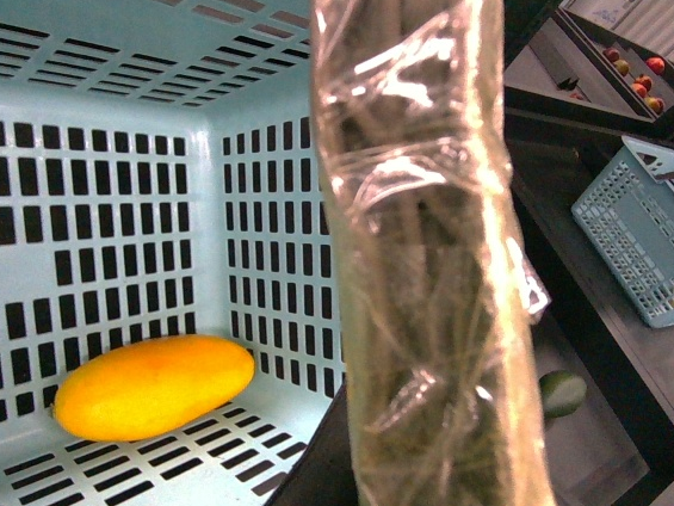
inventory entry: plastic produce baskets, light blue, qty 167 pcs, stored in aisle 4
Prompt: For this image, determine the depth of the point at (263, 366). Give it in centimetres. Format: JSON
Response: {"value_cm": 33.6}

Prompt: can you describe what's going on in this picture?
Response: a wrist camera is looking down into a light blue plastic basket with a yellow-orange fruit, probably a mango, inside. a gripper part wrapped in shiny clear plastic or tape runs down the middle of the view. off to the right there's a dark green fruit, another light blue basket and some reddish fruits farther back.

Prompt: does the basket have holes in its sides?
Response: yes, lots of them

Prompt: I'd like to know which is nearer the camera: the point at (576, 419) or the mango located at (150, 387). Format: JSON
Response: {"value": "mango located at (150, 387)"}

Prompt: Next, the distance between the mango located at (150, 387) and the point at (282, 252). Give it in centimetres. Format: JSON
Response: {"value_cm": 11.5}

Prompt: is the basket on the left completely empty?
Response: no, there's a yellow-orange fruit lying in it.

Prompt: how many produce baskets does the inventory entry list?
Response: the entry lists 167 pcs.

